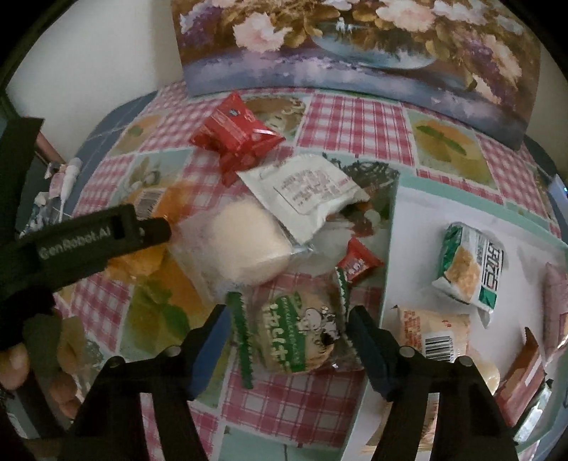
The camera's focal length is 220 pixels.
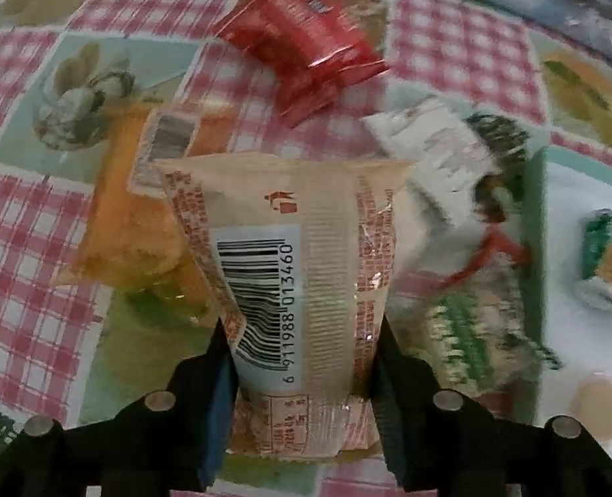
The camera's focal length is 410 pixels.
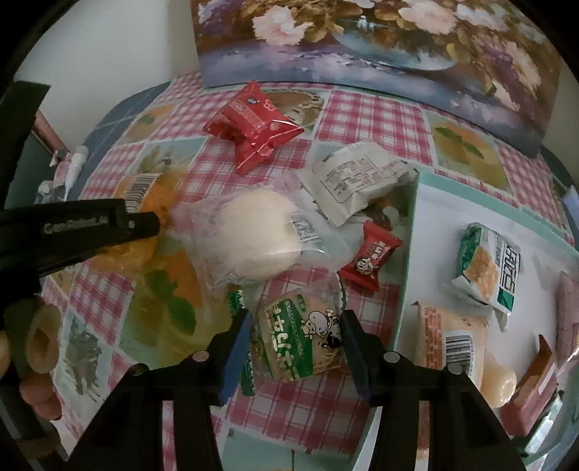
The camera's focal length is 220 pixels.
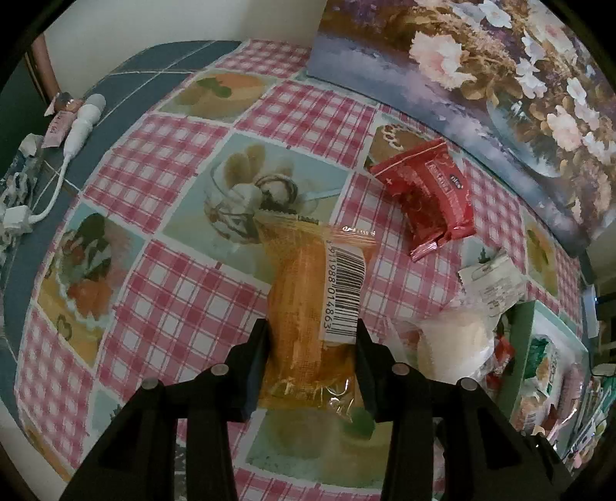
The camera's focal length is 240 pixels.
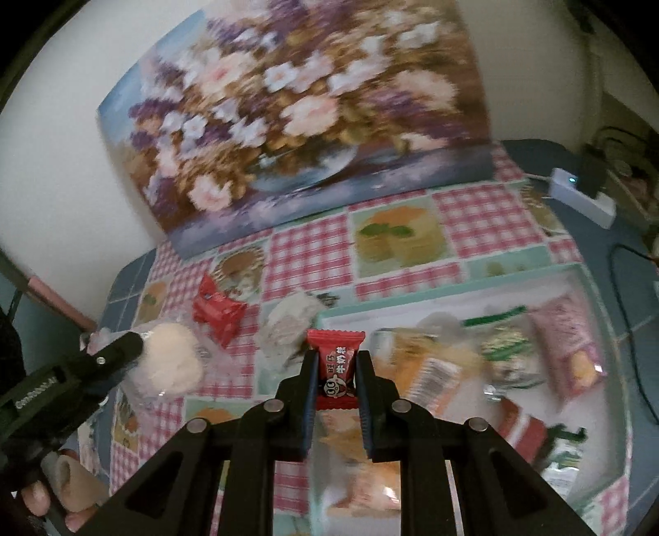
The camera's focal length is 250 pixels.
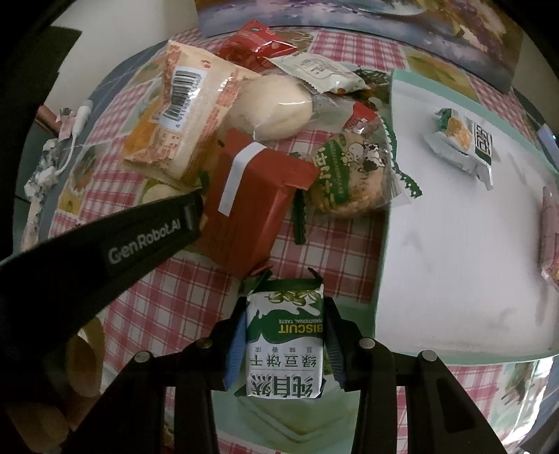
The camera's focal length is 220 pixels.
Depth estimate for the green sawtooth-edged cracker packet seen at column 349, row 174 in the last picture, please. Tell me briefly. 10.2cm.
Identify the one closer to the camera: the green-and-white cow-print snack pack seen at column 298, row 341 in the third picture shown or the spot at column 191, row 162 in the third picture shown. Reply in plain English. Looks like the green-and-white cow-print snack pack seen at column 298, row 341 in the third picture shown.
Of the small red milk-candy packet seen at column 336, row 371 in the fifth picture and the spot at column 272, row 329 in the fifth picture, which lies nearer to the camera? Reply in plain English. Going with the small red milk-candy packet seen at column 336, row 371 in the fifth picture.
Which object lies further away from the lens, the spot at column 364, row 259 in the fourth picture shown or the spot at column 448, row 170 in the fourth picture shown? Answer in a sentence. The spot at column 448, row 170 in the fourth picture shown lies farther out.
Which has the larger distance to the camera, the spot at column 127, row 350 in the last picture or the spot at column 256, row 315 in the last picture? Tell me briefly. The spot at column 127, row 350 in the last picture.
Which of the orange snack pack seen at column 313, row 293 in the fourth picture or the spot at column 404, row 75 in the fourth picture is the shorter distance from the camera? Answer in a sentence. The orange snack pack seen at column 313, row 293 in the fourth picture is the nearer one.
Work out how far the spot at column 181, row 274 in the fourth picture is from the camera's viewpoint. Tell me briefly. Somewhere near 14.7cm.
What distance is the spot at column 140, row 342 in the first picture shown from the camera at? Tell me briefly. Maybe 14.8cm.
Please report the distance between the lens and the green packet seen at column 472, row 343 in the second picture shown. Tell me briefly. Maybe 15.8cm.
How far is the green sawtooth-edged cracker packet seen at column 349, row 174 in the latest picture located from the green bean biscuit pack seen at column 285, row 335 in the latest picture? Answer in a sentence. They're about 8.8cm apart.
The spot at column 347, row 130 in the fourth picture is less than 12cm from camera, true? No
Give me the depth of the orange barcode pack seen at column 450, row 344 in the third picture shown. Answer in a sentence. I'd estimate 8.8cm.
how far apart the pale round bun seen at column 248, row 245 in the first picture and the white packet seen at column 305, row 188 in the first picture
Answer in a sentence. It comes to 5.1cm.
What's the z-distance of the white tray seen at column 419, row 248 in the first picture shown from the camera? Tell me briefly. Approximately 14.7cm.
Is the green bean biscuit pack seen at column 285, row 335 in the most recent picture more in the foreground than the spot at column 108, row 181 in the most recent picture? Yes
